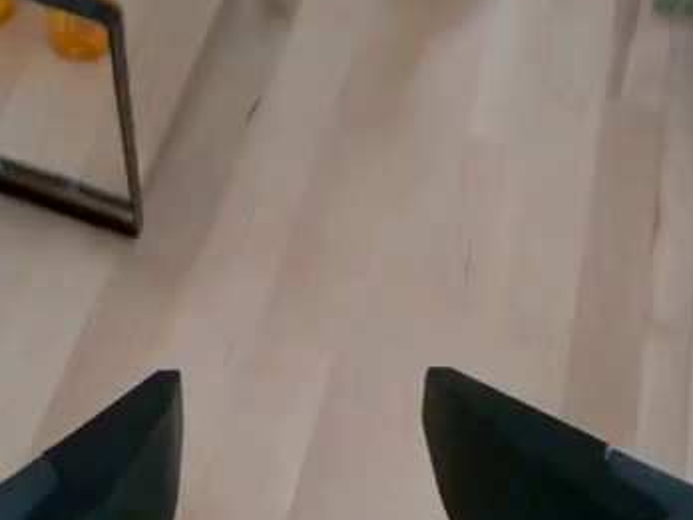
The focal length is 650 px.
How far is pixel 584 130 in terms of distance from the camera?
505 millimetres

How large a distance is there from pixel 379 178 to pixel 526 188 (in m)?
0.105

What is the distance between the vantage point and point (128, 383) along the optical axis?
0.344 m

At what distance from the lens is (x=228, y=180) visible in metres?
0.412

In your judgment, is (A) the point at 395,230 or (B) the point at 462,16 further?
(B) the point at 462,16

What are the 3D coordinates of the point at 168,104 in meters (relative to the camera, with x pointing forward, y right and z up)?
(0.371, -0.105, 0.091)

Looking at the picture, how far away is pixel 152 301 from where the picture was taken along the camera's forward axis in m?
0.367

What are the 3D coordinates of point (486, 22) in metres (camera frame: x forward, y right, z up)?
(0.526, 0.106, 0.183)

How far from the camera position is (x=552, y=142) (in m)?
0.492

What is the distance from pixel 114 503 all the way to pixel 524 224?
16.57 inches

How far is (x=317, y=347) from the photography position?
382 millimetres

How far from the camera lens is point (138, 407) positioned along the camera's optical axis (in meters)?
0.085

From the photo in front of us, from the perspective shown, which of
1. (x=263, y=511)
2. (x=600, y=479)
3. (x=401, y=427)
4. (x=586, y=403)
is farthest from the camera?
(x=586, y=403)

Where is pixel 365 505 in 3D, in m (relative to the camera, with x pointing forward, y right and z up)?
(0.353, 0.010, -0.135)

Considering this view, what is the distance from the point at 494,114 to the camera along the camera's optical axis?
49.0 centimetres

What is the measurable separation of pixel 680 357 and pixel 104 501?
451 millimetres

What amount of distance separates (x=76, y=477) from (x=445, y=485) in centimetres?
6.3

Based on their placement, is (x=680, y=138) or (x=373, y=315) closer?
(x=373, y=315)

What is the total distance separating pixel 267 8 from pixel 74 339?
28.1 centimetres

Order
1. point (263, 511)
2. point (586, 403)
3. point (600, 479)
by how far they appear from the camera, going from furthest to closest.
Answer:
point (586, 403) → point (263, 511) → point (600, 479)

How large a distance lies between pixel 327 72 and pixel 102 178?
0.195 metres

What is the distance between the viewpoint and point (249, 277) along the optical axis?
389 millimetres
